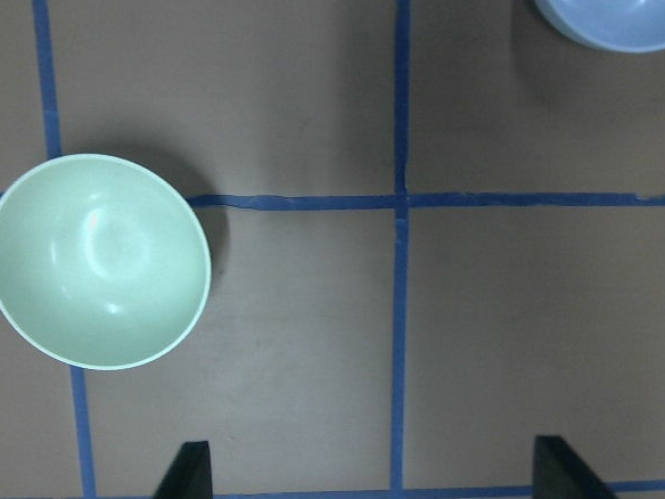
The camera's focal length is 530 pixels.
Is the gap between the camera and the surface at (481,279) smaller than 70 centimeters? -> Yes.
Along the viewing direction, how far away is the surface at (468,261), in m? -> 0.398 meters.
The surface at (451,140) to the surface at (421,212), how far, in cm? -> 5.5 centimeters.
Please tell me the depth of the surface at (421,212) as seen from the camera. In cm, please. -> 38.9 centimeters.
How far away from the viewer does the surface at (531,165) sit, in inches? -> 15.3 inches.
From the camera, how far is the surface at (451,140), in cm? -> 38.1 centimeters.
